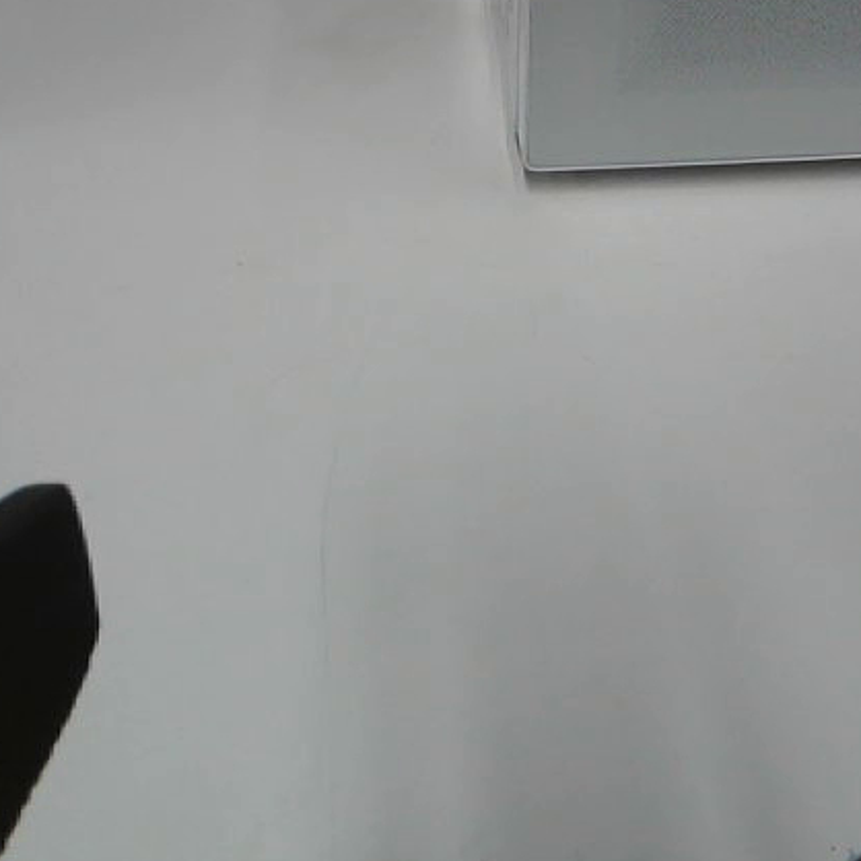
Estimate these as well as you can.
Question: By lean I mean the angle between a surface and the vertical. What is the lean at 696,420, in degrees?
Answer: 90°.

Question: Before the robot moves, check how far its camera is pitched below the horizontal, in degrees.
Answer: 55°.

